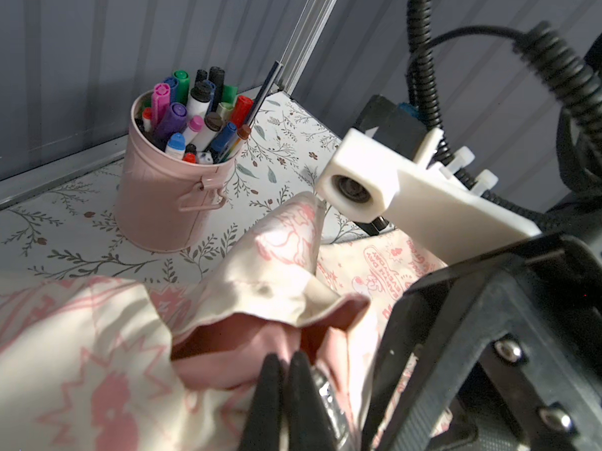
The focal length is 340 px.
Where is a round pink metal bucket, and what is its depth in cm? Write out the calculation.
Location: (170, 192)
Endpoints: (123, 167), (225, 184)
Apparent size = sqrt((225 - 123)**2 + (184 - 167)**2) = 103 px
True size ~ 8.7 cm
Distance = focal length * true size / apparent size = 340 * 8.7 / 103 = 28.7 cm
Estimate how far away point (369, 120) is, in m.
0.14
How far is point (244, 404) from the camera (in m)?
0.10
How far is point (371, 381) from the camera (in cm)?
12.4
